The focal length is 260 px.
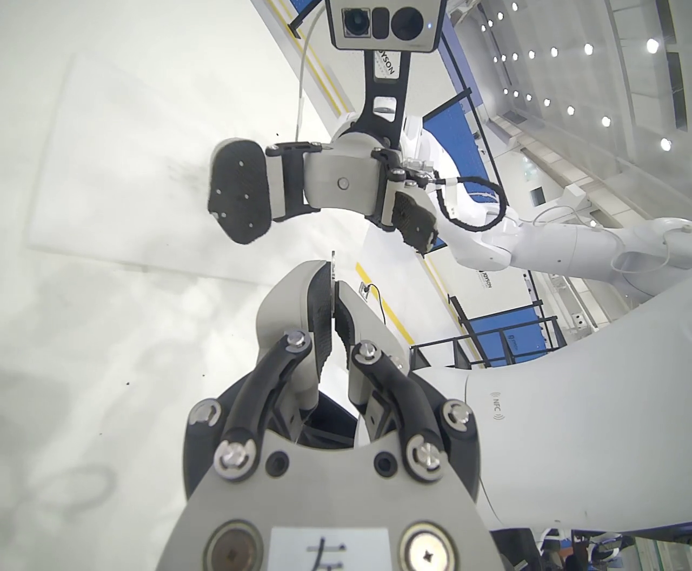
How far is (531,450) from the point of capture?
28.7 centimetres

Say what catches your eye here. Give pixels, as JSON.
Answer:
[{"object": "key", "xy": [333, 269]}]

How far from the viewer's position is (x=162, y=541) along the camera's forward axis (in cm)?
16.7

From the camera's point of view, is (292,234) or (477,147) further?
(477,147)

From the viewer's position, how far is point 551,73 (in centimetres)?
414.6

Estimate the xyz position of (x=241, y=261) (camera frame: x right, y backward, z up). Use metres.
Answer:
(-0.109, -0.297, 0.028)

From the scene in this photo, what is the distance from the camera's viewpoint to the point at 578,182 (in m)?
4.641

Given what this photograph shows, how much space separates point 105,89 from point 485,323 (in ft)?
13.671

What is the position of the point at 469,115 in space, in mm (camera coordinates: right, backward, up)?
(1246, -2335, 1590)

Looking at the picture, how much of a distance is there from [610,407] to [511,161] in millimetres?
6720

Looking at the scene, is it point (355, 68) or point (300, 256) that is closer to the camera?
point (300, 256)

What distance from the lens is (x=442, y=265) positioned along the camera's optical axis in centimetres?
391.6

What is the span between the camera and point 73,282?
0.170m

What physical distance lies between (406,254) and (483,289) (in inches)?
58.54

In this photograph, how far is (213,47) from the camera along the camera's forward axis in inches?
13.84

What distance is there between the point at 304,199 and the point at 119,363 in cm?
18.2

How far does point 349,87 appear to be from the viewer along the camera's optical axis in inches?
96.61

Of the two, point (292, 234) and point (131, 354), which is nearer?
point (131, 354)
